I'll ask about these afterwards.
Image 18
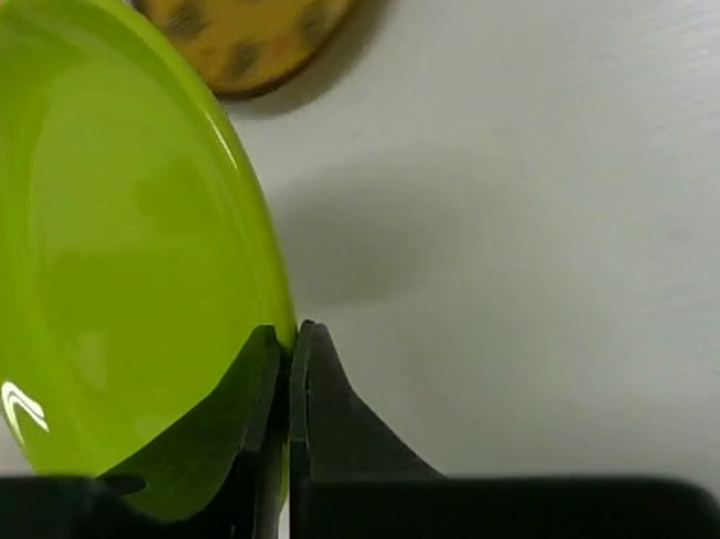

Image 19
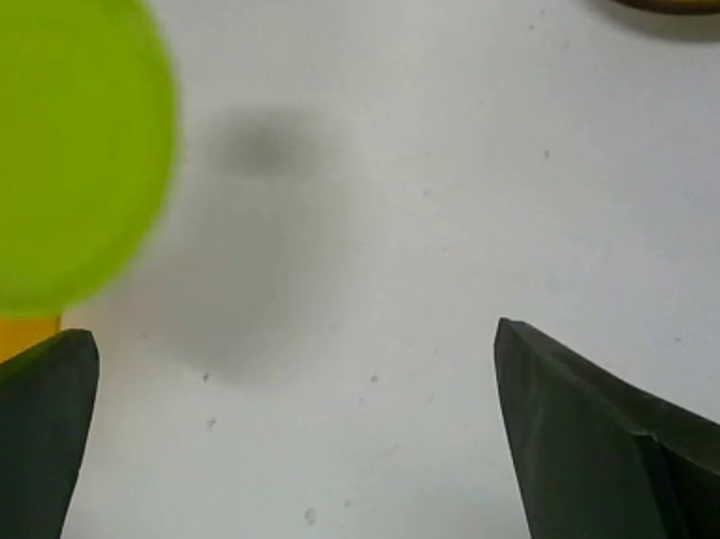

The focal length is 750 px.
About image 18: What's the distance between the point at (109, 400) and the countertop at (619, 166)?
6.6 inches
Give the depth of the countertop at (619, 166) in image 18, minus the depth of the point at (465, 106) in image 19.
-3.6 inches
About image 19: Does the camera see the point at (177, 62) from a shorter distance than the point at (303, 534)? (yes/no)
No
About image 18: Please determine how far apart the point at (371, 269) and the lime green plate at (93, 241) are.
4.7 inches
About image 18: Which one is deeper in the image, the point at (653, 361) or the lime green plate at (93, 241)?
The point at (653, 361)
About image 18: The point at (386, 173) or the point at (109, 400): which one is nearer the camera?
The point at (109, 400)
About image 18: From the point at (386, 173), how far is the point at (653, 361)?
4.5 inches
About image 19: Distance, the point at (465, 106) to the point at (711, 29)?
4.0 inches
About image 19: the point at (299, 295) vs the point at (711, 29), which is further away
The point at (299, 295)
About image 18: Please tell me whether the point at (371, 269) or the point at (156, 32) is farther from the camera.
The point at (371, 269)
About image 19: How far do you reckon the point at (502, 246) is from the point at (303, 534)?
7.1 inches
